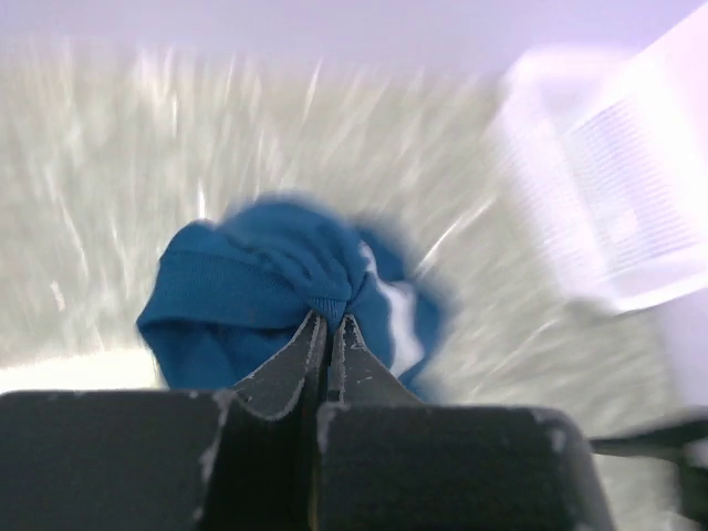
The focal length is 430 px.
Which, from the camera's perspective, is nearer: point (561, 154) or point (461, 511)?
point (461, 511)

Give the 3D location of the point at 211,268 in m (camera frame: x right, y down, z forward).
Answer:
(-0.051, 0.000, 0.156)

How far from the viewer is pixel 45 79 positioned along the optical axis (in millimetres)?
470

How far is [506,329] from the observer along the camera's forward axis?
578 millimetres

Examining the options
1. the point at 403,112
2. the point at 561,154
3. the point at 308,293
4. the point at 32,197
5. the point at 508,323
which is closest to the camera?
the point at 308,293

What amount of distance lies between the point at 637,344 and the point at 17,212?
81.7cm

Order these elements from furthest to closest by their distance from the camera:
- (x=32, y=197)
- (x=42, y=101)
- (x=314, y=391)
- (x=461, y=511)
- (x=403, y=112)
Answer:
(x=403, y=112)
(x=42, y=101)
(x=32, y=197)
(x=314, y=391)
(x=461, y=511)

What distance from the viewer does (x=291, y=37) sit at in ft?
1.684

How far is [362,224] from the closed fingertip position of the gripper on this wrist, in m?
0.407

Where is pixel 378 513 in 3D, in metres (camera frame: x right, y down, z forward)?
(0.002, 0.016, 0.029)

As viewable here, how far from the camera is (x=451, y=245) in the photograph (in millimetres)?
588

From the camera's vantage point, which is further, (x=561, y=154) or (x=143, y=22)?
(x=561, y=154)

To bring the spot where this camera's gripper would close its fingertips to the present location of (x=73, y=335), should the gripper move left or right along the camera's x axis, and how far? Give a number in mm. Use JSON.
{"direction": "left", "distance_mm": 260}

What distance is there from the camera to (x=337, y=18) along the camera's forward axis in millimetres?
499

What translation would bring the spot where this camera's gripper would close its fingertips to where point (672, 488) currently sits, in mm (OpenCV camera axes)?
(257, 155, 187)

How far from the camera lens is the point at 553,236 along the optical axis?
65.0 cm

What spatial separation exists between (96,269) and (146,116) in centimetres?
18.9

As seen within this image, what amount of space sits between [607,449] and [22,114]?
25.33 inches

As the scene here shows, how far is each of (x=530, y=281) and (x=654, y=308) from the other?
24.5 cm

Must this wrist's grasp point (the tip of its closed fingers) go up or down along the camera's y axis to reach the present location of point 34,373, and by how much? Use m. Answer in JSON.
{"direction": "down", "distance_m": 0.078}

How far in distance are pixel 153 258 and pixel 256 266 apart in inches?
13.72

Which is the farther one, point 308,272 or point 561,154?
point 561,154

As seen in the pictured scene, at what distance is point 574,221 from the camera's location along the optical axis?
0.637 metres

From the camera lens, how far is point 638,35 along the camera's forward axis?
0.628 m

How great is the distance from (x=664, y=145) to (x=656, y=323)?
277 millimetres

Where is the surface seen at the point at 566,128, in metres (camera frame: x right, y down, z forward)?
(0.372, -0.242, 0.745)

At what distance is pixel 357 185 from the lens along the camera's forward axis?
1.855 ft
